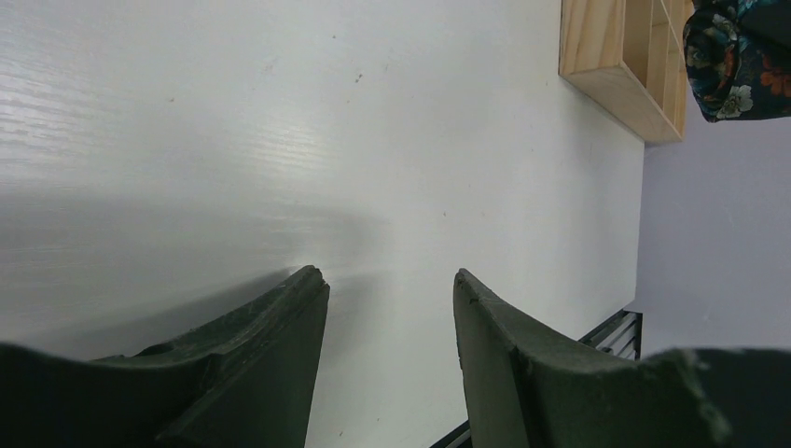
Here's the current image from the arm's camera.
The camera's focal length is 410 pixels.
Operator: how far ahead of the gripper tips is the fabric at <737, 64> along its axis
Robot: 18.2 centimeters or so.
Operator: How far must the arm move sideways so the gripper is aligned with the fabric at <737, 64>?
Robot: Estimate: 23.4 centimeters right.
